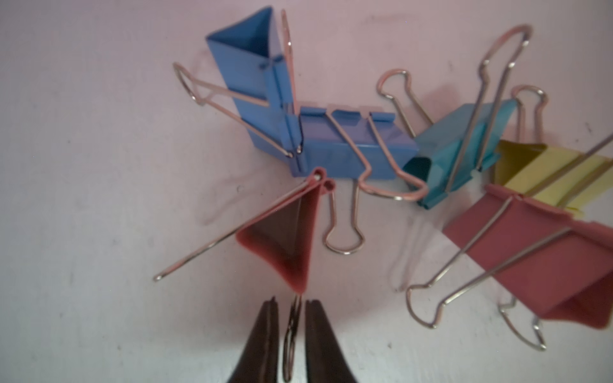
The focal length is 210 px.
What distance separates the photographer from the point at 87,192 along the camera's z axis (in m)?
0.10

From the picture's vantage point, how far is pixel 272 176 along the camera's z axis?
113 mm

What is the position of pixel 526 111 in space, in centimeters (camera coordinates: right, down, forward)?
(13.5, -4.4, 12.5)

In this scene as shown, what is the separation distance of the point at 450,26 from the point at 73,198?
22.3 centimetres

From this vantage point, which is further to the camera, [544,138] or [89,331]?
[544,138]

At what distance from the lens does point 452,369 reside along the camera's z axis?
11.1 centimetres

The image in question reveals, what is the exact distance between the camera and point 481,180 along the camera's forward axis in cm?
12.1

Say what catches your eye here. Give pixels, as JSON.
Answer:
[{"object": "pink binder clip", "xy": [284, 238]}]

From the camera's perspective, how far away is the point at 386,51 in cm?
12.3

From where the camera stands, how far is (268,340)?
0.07 m

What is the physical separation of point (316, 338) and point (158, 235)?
8.6 centimetres

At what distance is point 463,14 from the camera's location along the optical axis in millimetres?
129

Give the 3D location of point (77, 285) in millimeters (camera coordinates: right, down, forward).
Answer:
(-103, 41, 101)

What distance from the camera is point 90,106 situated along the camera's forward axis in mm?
108

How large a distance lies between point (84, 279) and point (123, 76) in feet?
0.31

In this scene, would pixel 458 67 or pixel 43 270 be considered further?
pixel 458 67

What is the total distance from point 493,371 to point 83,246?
215 mm
